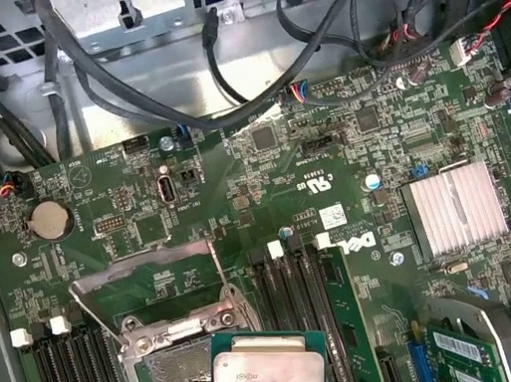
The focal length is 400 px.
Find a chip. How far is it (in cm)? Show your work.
Pixel: (366, 116)
Opposite edges: (363, 107), (371, 130)
Apparent size = sqrt((371 - 363)^2 + (130 - 107)^2) = 24 px
True size ≈ 1.3 cm
Depth = focal length * true size / apparent size = 400 * 1.3 / 24 = 21.7 cm
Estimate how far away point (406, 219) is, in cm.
21.8
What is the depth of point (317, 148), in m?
0.209
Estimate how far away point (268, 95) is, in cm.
20.9
